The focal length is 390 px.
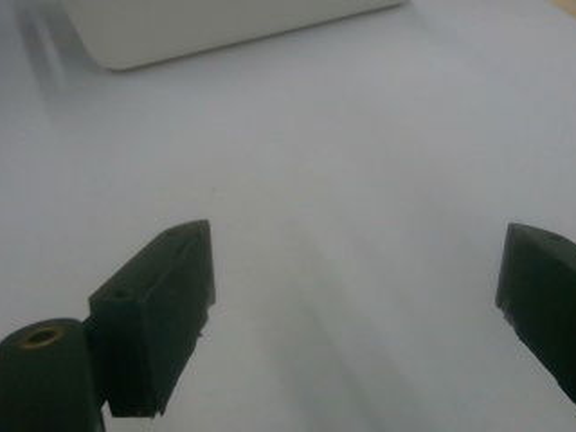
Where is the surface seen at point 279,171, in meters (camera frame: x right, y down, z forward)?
(-0.004, -0.025, 0.225)

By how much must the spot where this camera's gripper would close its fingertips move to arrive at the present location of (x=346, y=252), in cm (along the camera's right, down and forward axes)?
(1.2, 1.2, 8.5)

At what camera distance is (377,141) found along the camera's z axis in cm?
23.8

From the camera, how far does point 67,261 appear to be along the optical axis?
7.67 inches

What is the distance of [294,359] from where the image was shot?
0.169 meters

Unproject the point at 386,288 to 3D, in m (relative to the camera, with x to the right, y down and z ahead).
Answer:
(0.047, 0.035, 0.185)

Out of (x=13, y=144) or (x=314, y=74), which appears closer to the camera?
(x=13, y=144)

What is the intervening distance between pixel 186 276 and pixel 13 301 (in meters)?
0.147

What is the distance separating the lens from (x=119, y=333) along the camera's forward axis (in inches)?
2.60

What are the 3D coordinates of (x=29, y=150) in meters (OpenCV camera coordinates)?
(-0.146, -0.037, 0.233)

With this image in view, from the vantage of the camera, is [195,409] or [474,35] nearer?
[195,409]

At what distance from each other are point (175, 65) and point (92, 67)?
0.177ft

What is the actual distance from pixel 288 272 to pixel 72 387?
5.54 inches

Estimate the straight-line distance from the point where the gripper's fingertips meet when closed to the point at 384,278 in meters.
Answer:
0.086

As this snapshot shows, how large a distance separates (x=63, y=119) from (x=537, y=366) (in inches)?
11.28

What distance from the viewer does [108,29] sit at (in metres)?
0.243

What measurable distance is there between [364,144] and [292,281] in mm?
99

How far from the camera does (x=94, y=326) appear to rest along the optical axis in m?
0.066

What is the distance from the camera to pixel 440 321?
176mm

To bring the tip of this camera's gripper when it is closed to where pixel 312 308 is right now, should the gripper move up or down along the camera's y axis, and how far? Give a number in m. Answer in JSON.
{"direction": "down", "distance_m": 0.036}

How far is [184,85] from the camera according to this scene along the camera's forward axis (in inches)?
10.38

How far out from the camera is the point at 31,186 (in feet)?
0.720

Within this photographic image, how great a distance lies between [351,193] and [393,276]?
53 millimetres

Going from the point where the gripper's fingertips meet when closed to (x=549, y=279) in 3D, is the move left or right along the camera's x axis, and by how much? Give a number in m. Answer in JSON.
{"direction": "right", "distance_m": 0.035}

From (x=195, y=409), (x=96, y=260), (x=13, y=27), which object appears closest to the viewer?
(x=195, y=409)

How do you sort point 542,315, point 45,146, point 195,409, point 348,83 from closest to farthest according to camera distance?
point 542,315 → point 195,409 → point 45,146 → point 348,83

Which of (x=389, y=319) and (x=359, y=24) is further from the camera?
(x=359, y=24)
